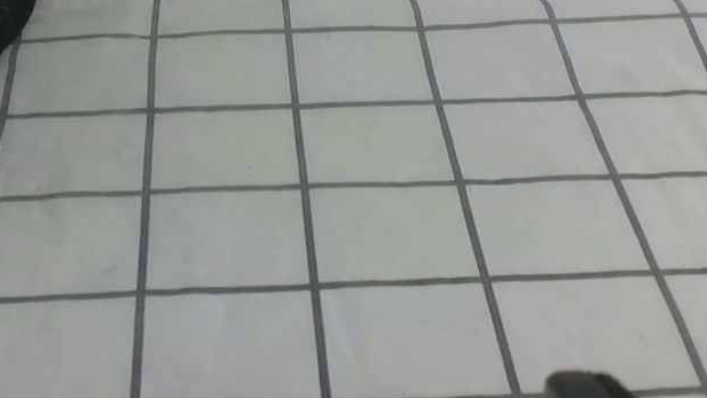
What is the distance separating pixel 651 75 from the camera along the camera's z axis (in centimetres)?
41.2

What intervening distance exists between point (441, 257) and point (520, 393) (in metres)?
0.06

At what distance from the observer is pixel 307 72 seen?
40.7cm

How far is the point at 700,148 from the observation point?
1.246 feet

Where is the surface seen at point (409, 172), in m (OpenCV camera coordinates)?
(0.020, -0.009, 0.365)

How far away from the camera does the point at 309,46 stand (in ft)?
1.38

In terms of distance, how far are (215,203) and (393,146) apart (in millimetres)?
69

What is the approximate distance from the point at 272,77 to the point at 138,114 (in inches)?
2.16

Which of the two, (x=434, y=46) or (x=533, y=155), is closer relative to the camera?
(x=533, y=155)

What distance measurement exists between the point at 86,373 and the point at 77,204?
7.3 centimetres

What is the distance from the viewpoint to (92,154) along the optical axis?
1.206 ft

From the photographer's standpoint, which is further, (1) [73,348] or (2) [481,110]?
(2) [481,110]

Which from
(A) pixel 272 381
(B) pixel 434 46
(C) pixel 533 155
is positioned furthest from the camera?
(B) pixel 434 46

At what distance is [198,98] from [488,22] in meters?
0.13

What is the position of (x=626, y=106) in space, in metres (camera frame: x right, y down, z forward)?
(0.101, -0.035, 0.397)

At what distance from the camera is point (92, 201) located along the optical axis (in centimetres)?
34.9

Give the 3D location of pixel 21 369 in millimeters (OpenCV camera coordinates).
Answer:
(-96, 50, 296)

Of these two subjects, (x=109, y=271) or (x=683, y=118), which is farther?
(x=683, y=118)

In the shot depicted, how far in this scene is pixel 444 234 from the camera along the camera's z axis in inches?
13.48

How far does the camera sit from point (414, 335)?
0.31 m

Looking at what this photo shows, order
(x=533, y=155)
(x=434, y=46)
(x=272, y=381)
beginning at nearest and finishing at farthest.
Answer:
(x=272, y=381) → (x=533, y=155) → (x=434, y=46)

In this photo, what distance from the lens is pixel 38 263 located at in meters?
0.33

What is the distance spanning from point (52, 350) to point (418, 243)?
120 millimetres
